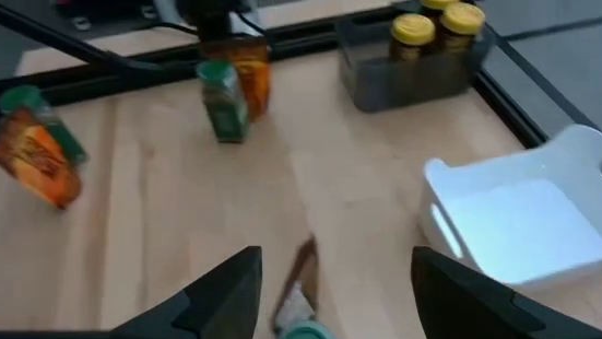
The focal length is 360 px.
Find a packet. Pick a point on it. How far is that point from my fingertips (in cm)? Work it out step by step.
Where the fingertips would meet: at (337, 258), depth: about 10.9 cm
Packet: at (25, 151), depth: about 39.1 cm
Forward = object depth - fingertip depth = 39.1 - 10.9 = 28.2 cm
Right of the fingertips: about -32.1 cm
Down from the fingertips: about -7.0 cm
Straight-line distance = sqrt(forward^2 + right^2 + down^2) = sqrt(28.2^2 + (-32.1)^2 + (-7.0)^2) = 43.3 cm
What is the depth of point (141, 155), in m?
0.489
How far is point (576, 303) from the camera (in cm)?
34.1
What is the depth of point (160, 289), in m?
0.375
